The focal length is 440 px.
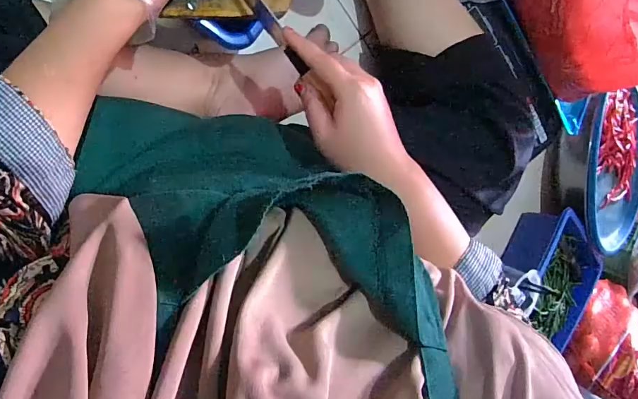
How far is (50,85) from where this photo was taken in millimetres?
254

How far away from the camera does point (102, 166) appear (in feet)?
1.142

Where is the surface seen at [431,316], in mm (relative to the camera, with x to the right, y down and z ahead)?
(69, 67, 245)

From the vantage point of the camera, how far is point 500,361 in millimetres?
213

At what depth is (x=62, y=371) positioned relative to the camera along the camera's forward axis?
4.95 inches

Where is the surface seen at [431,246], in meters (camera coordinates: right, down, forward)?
(0.097, 0.040, 0.363)

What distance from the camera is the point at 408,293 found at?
0.226m

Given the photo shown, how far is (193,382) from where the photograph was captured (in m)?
0.163

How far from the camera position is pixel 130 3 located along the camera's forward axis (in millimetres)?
277

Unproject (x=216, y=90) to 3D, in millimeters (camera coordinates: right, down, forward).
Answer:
(-111, -121, 464)

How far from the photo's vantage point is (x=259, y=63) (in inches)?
19.89

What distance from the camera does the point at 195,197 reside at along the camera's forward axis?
256 millimetres
